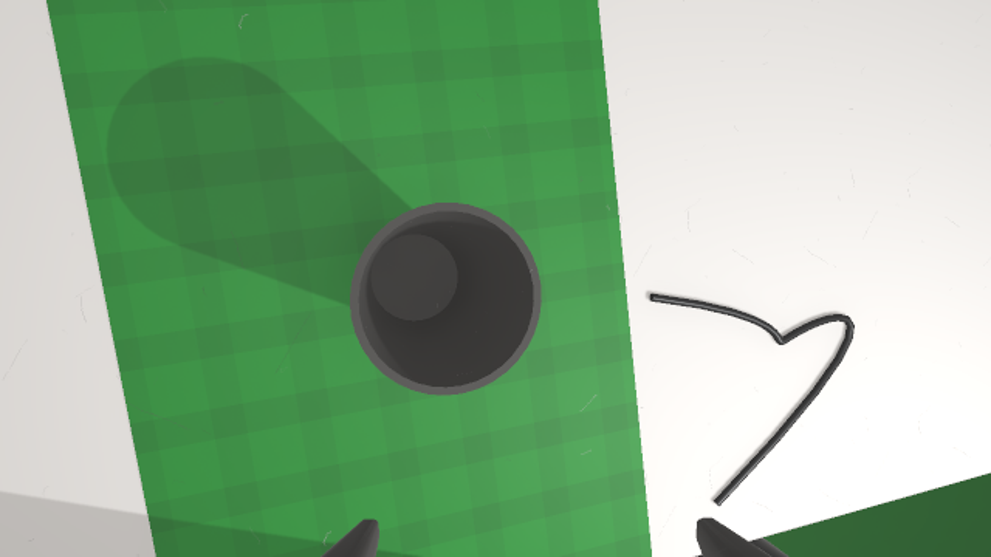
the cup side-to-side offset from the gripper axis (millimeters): left by 31
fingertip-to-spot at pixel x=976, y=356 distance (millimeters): 420
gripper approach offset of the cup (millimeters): 200
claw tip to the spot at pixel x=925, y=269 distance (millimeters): 381
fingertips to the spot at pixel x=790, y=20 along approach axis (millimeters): 276
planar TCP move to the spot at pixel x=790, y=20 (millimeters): right by 159, up by 127
